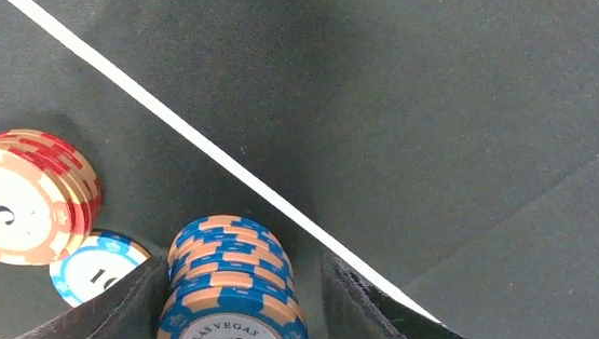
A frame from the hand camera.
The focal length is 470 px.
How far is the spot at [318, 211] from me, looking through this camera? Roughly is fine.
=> approximately 0.15 metres
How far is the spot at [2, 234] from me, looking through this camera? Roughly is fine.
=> approximately 0.13 metres
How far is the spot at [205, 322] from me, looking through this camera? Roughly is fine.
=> approximately 0.11 metres
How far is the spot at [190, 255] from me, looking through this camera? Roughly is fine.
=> approximately 0.13 metres
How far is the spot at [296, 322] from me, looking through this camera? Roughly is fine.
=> approximately 0.12 metres
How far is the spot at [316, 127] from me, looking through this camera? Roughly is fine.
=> approximately 0.14 metres
